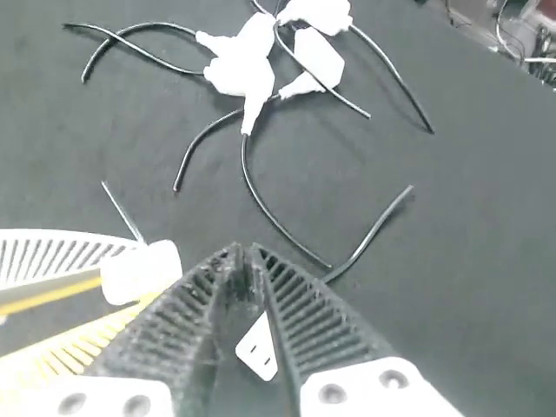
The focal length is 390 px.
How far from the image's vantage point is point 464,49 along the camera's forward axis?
383 millimetres

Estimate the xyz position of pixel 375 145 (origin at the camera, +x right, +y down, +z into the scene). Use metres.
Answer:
(0.088, -0.049, 0.338)

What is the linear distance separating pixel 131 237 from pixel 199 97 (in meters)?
0.13

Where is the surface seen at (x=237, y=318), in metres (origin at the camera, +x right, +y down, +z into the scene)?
(-0.025, 0.082, 0.280)

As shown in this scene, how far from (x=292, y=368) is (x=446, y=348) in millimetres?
257

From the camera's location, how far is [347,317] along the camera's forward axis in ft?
0.29

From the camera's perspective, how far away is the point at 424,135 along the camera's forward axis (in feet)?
1.14

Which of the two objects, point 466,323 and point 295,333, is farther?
point 466,323

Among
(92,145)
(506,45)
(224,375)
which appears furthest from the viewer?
(506,45)

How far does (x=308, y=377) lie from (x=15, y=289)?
0.10 meters

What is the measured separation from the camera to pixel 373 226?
1.027 ft

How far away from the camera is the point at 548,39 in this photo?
1.30 metres

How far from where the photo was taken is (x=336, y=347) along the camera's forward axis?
8.3 cm

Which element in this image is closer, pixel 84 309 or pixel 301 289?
pixel 301 289

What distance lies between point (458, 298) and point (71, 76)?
1.168ft

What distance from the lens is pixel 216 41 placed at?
1.104ft

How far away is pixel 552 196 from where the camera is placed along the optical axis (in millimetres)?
343

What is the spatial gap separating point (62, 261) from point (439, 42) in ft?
1.25

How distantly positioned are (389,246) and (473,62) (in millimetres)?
208

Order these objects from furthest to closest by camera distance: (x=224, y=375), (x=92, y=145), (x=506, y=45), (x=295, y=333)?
(x=506, y=45), (x=92, y=145), (x=224, y=375), (x=295, y=333)

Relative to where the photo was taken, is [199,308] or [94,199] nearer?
[199,308]

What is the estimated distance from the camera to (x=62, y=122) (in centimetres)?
31.2

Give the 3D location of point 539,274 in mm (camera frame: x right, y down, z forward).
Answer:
(215, 57, 319)
